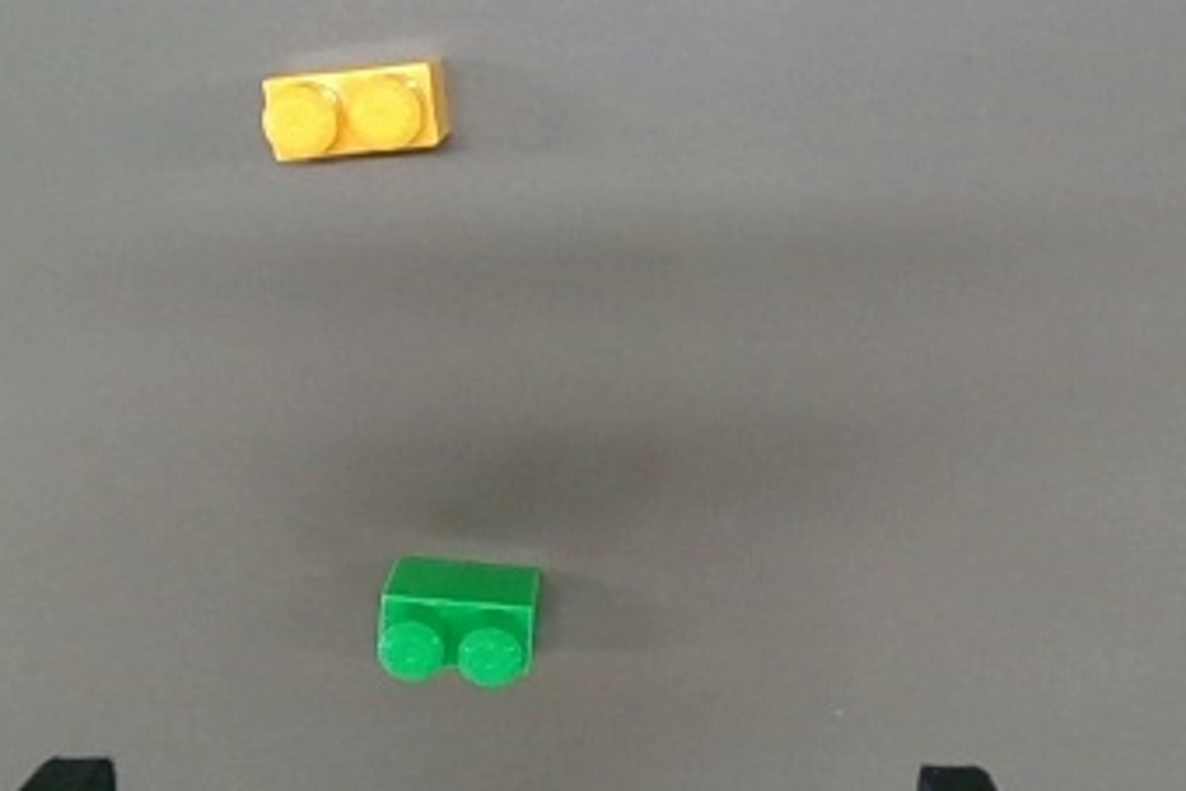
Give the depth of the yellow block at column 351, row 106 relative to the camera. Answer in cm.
Maybe 50.8 centimetres.

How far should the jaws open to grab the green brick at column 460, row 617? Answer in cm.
I'd put it at 6.4 centimetres.

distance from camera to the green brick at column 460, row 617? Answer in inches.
The green brick at column 460, row 617 sits about 21.8 inches away.

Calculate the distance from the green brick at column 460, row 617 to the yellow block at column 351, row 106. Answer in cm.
Roughly 21.0 centimetres.

